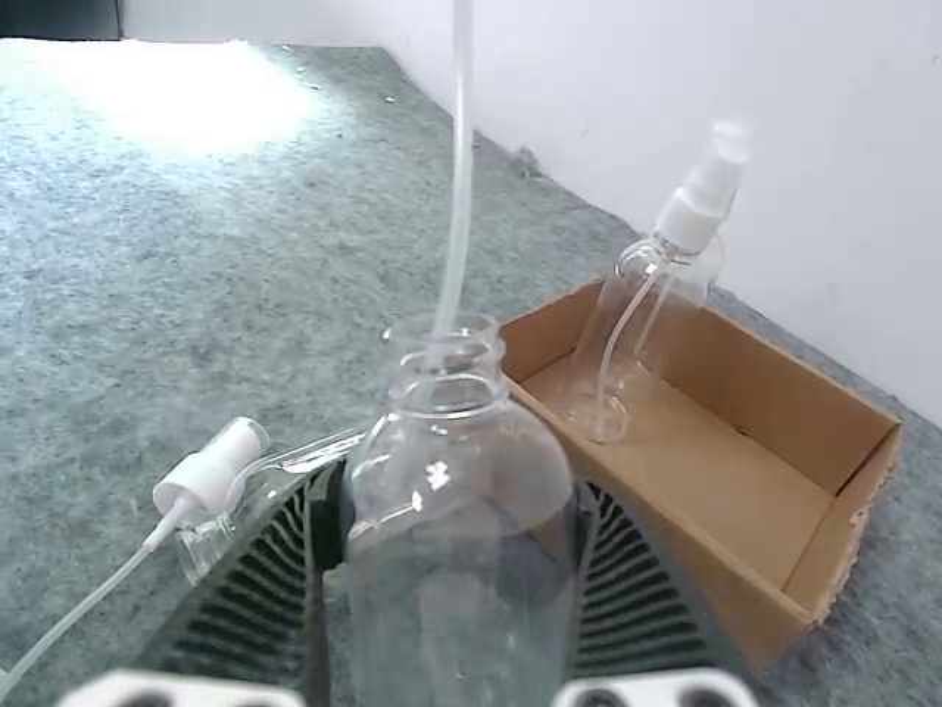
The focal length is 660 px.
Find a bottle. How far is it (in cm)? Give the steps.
Location: (462, 553)
Opposite edges: (353, 511), (574, 511)
Span in pixels = 574 − 353 = 221 px
Actual span ≈ 4.0 cm
Depth = focal length × actual span ÷ span in pixels = 660 × 4.0 ÷ 221 = 11.9 cm
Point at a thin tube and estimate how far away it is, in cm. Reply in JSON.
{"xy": [66, 622], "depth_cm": 20.5}
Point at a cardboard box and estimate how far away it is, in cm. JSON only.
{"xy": [757, 463], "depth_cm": 36.6}
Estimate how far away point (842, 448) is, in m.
0.347
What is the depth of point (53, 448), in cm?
25.4
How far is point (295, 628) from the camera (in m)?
0.094
